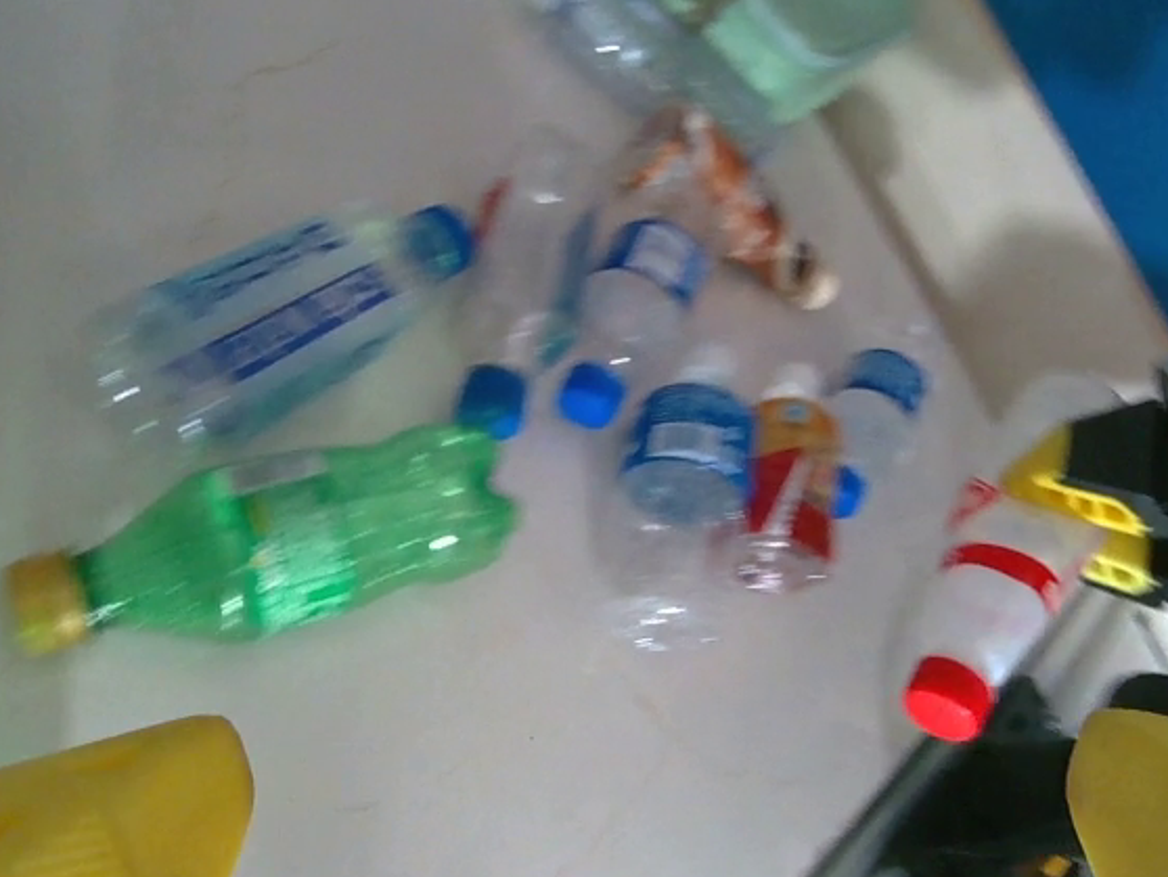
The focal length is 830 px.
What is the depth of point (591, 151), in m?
0.505
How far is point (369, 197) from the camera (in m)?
0.400
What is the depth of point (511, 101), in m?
0.482
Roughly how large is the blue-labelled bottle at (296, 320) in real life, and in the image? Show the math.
Actual size ≈ 15.8 cm
Opposite edges: (103, 402), (472, 247)
Apparent size = √((472 − 103)² + (402 − 247)²) = 400 px
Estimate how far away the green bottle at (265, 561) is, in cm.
27.5
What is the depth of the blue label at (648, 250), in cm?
44.4
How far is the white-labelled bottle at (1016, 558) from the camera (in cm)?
33.8
